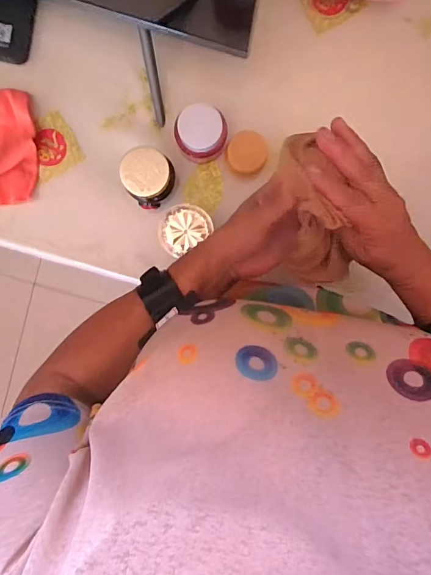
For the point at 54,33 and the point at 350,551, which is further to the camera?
the point at 54,33

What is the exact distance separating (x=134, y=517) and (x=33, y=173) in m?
0.48

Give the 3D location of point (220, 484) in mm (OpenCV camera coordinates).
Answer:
(3, 101, 205)

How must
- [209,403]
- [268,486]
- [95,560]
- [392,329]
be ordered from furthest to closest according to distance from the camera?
[392,329] > [209,403] > [268,486] > [95,560]

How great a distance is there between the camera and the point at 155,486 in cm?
19.9

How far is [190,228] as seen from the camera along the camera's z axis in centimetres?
49.6

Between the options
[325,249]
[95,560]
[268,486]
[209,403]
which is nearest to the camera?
[95,560]

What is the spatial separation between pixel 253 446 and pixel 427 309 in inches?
8.77

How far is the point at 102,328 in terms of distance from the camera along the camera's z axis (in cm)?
37.3

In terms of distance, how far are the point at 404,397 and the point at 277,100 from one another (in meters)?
0.46

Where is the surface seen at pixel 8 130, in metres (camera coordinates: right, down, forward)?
(-0.269, -0.203, 0.518)

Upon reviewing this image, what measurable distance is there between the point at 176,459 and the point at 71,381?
6.32 inches

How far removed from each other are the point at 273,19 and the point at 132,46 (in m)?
0.19

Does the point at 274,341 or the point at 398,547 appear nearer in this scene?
the point at 398,547

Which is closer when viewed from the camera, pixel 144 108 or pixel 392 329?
pixel 392 329

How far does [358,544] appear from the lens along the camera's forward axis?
187mm

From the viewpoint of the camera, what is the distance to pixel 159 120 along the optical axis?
53.1cm

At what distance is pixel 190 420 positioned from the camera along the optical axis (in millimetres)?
241

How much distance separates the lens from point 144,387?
0.851 feet

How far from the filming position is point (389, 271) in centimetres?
35.8

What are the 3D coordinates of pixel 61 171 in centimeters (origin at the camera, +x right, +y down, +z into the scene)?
(-20.8, -15.7, 53.9)

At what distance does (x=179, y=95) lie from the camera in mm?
535

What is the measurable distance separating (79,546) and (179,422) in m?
0.08
